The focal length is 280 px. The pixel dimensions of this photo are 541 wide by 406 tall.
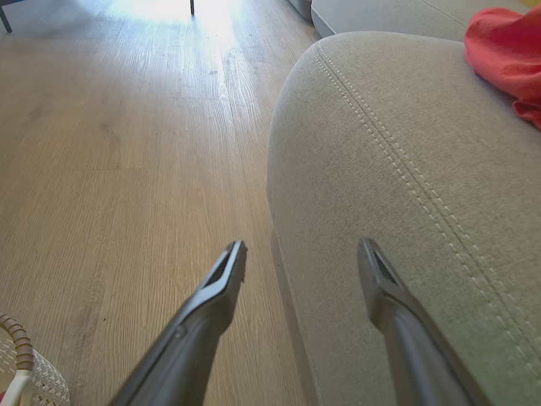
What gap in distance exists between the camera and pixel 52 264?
456 millimetres

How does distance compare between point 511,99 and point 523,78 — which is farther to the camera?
point 511,99

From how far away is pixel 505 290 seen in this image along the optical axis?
113 millimetres

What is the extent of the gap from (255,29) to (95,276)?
121.1cm

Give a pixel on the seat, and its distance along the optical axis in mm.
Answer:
(389, 170), 172 mm

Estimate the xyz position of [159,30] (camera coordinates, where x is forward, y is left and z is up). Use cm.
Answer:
(112.0, 43.3, 67.5)

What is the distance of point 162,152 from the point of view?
65.1cm

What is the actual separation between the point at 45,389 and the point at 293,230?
0.946ft

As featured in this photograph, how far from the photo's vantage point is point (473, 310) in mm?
117

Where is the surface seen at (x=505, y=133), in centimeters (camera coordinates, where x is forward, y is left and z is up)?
(16.6, -15.2, 4.5)

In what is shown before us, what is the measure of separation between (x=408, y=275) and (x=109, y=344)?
40.2 centimetres

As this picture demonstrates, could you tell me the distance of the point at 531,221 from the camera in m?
0.126

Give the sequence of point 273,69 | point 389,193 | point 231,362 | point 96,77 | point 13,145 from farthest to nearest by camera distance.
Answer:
point 273,69, point 96,77, point 13,145, point 231,362, point 389,193

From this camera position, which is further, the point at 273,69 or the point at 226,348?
the point at 273,69

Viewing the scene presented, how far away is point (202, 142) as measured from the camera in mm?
688

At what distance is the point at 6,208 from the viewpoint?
1.687 feet

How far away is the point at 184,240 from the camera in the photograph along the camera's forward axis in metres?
0.504

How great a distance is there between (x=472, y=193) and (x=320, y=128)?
0.439ft
